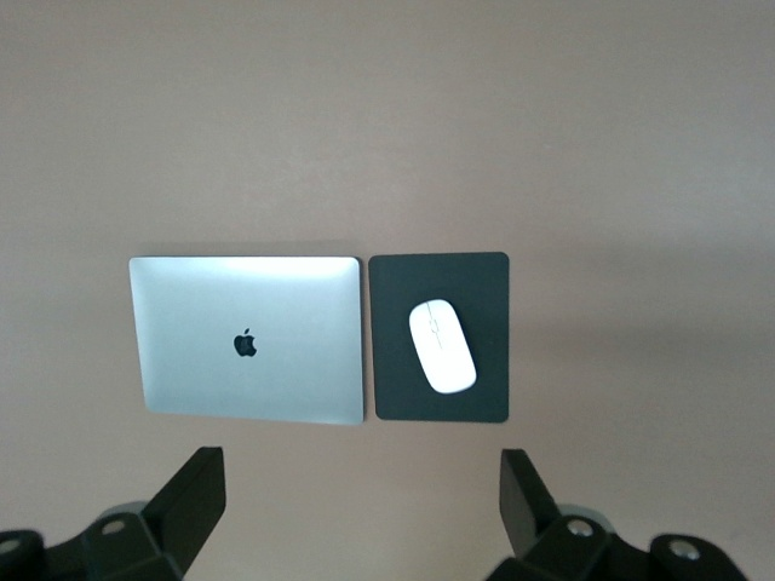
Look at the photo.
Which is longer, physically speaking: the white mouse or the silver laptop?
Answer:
the silver laptop
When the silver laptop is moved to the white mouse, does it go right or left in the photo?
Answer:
right
